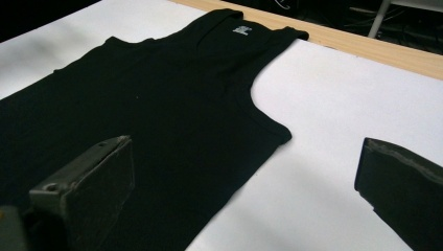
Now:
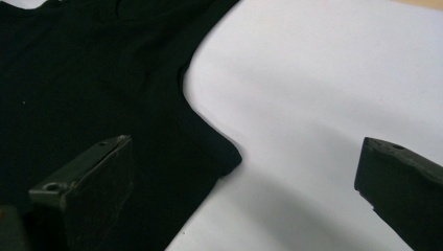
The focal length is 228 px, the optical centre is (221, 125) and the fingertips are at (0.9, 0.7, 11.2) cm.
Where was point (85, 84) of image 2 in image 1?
[180, 90]
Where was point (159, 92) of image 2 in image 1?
[235, 97]
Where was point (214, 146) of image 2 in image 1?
[274, 128]
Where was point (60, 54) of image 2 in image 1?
[159, 72]
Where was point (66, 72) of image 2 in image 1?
[165, 82]
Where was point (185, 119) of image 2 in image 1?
[254, 113]
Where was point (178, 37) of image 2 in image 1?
[244, 68]
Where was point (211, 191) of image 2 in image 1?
[273, 153]
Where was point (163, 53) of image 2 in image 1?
[235, 76]
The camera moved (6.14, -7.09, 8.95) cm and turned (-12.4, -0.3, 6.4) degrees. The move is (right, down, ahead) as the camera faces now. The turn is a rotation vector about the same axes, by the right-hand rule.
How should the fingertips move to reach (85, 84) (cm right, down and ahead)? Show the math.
Same point in image 1: (180, 90)
Lens distortion: small
With the camera's turn undone = (180, 90) rotated by (12.4, 0.3, -6.4) degrees = (172, 42)
Shift in x = 172 - 85 = 87 px
Pixels from centre = 172 - 221 = -49 px
Depth = (focal length · move right - pixels from centre · move ahead) / shift = (228 · 6.14 - (-49) · 8.95) / 87 = (1399.92 - (-438.55)) / 87 = 1838.47 / 87 = 21.1 cm
Right of the camera ≈ -12.7 cm
Down from the camera ≈ -3.9 cm
From the fingertips = (right, down, depth) - fingertips = (-12.7, -3.9, 21.1) - (0.9, 0.7, 11.2) = (-13.6, -4.6, 9.9) cm
Would closing now pinch that exact spot? no
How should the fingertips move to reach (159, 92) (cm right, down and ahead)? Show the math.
Same point in image 1: (235, 97)
Lens distortion: small
With the camera's turn undone = (235, 97) rotated by (12.4, 0.3, -6.4) degrees = (231, 43)
Shift in x = 231 - 159 = 72 px
Pixels from centre = 231 - 221 = 10 px
Depth = (focal length · move right - pixels from centre · move ahead) / shift = (228 · 6.14 - 10 · 8.95) / 72 = (1399.92 - 89.5) / 72 = 1310.42 / 72 = 18.2 cm
Right of the camera = (x - centre x) · depth / focal length = (159 - 221) · 18.2 / 228 = -4.9 cm
Down from the camera = (y - centre y) · depth / focal length = (92 - 125) · 18.2 / 228 = -2.6 cm
From the fingertips = (right, down, depth) - fingertips = (-4.9, -2.6, 18.2) - (0.9, 0.7, 11.2) = (-5.8, -3.3, 7.0) cm
Would closing now pinch that exact spot? no
